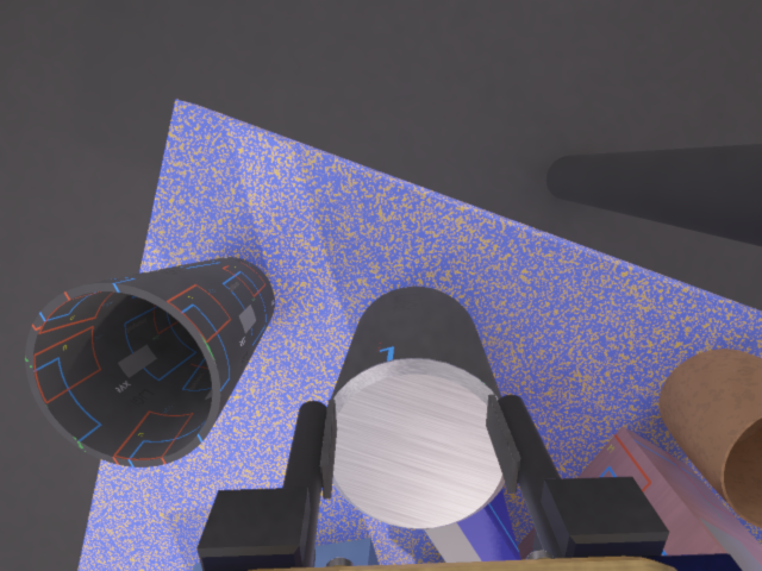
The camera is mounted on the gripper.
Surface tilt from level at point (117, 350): 84°
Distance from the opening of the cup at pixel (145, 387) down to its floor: 10.4 centimetres
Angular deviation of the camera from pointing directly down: 16°
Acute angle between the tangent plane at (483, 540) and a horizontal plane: 0°
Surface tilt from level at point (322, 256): 0°
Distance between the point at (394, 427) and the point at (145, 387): 13.0 centimetres
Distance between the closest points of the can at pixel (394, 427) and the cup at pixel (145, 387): 3.9 centimetres
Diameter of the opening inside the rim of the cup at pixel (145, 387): 7.0 centimetres
